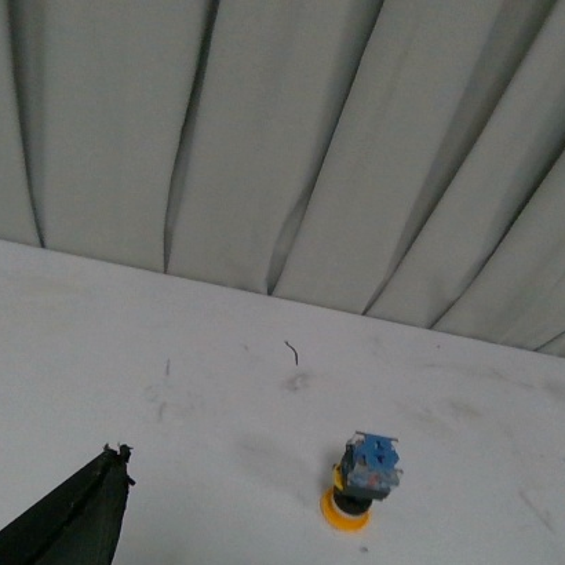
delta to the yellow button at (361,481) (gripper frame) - right: 3.5cm, then down: 19.8cm, then forward: 19.3cm
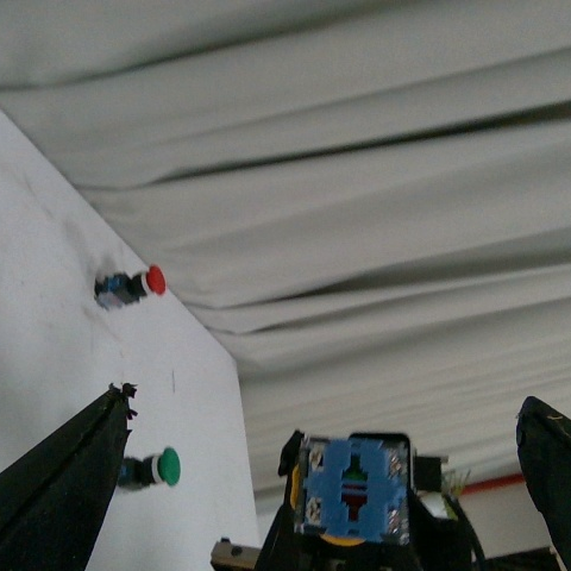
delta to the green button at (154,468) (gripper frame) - left: 12.8cm, then down: 31.0cm, then forward: 23.6cm
